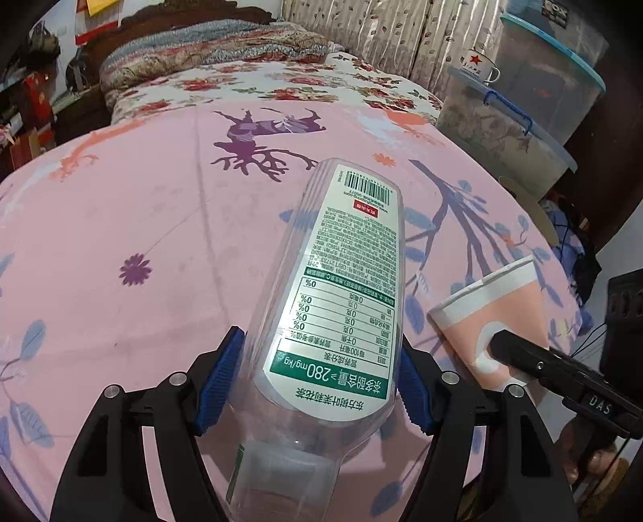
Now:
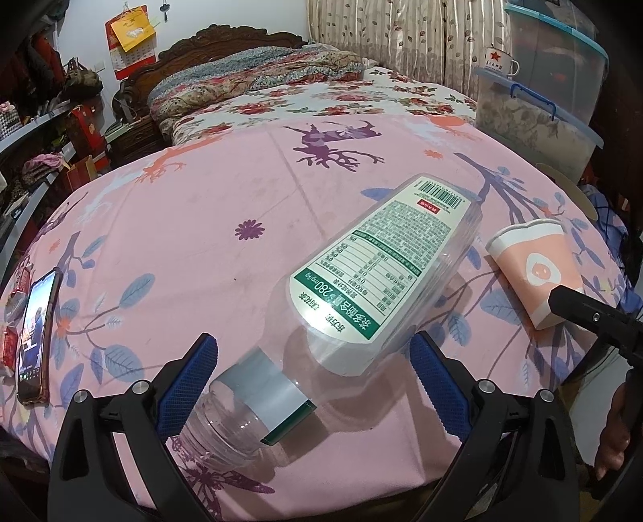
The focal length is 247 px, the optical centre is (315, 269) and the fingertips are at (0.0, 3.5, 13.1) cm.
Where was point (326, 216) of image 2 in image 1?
[226, 254]
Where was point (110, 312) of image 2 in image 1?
[15, 362]
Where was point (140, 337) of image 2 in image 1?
[43, 399]
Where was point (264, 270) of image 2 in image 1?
[145, 334]
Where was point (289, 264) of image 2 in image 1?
[174, 326]
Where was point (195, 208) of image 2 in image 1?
[88, 227]
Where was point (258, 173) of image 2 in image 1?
[164, 178]
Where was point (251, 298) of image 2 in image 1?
[135, 368]
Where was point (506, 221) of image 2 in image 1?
[462, 260]
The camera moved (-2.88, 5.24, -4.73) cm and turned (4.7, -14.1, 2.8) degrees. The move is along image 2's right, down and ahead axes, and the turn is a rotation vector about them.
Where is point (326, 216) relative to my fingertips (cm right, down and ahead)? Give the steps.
In image 1: (226, 254)
Lens distortion: small
Without the rotation = (226, 254) rotated by (-4.7, 14.1, -2.8) degrees = (290, 277)
Disparity in y = 277 - 216 = 61 px
Pixels from centre = 277 - 269 = 8 px
Depth = (focal length × move down - pixels from centre × move ahead) / disparity = (247 × 5.24 - 8 × (-4.73)) / 61 = (1294.28 - (-37.84)) / 61 = 1332.12 / 61 = 21.8 cm
Right of the camera = (x - centre x) × depth / focal length = (326 - 315) × 21.8 / 247 = 1.0 cm
Down from the camera = (y - centre y) × depth / focal length = (216 - 269) × 21.8 / 247 = -4.7 cm
Offset = (right, down, depth) - fingertips = (1.0, -4.7, 21.8) - (0.0, 3.5, 13.1) = (1.0, -8.2, 8.7) cm
Would closing now pinch that exact spot? no
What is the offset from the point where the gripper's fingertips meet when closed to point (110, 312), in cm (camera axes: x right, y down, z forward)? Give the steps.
In image 1: (15, 362)
Lens distortion: too large to triangulate
Depth ≈ 15.8 cm
Right of the camera ≈ -17.8 cm
Down from the camera ≈ 3.7 cm
Offset = (right, down, depth) - fingertips = (-17.8, 3.7, 15.8) - (0.0, 3.5, 13.1) = (-17.8, 0.2, 2.7) cm
Would closing now pinch that exact spot? no
